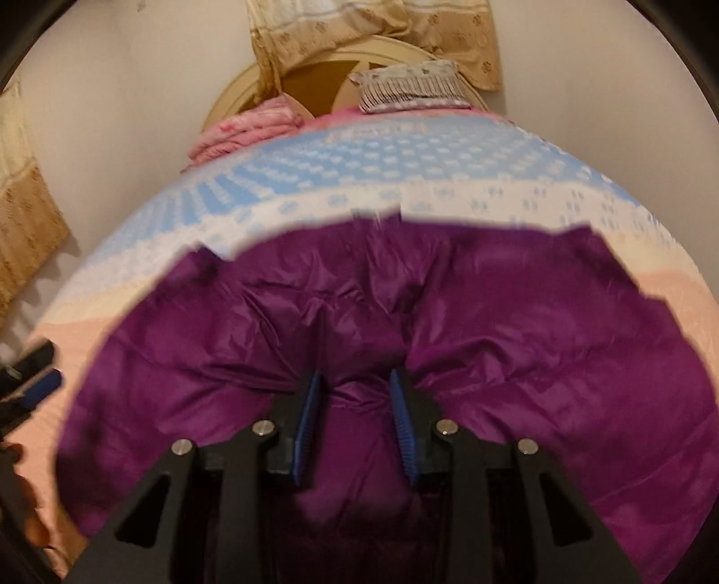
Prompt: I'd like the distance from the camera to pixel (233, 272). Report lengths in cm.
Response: 20.2 cm.

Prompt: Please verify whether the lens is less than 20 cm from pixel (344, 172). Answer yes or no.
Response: no

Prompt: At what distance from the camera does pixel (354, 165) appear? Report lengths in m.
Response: Pixel (354, 165) sits about 0.502 m away.

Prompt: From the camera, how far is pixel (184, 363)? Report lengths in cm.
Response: Estimated at 14.6 cm.

